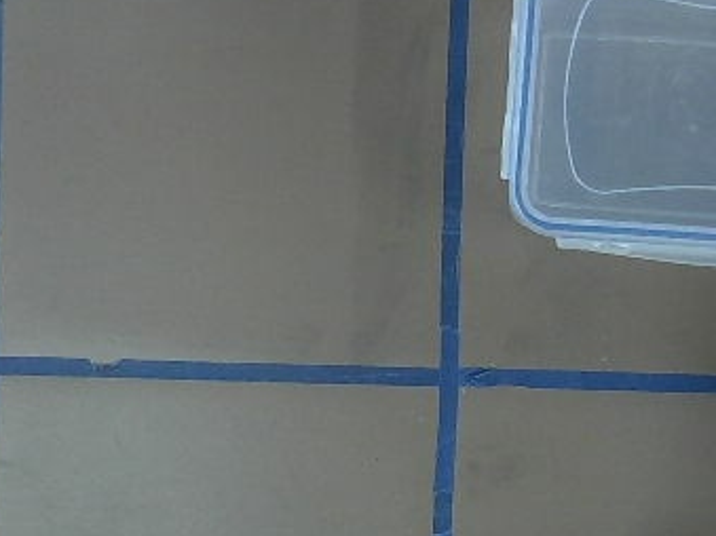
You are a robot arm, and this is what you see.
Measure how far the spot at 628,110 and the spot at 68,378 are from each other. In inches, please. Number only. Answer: 12.3
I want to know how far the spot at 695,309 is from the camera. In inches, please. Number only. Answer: 20.4
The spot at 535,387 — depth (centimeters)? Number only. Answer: 51.8
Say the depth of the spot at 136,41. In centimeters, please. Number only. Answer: 52.6
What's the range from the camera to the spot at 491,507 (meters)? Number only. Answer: 0.517
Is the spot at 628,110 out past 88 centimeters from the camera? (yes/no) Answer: no
